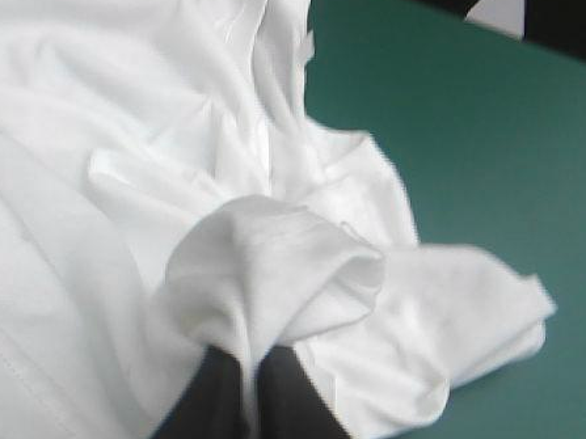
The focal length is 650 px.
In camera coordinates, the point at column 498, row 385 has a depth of 12.8 inches.
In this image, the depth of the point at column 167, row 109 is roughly 14.4 inches.
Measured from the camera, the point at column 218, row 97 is 14.7 inches away.
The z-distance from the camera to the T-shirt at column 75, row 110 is 13.9 inches.
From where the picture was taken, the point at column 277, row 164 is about 14.2 inches away.
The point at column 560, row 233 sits 14.3 inches from the camera.
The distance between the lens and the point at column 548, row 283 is 13.8 inches.
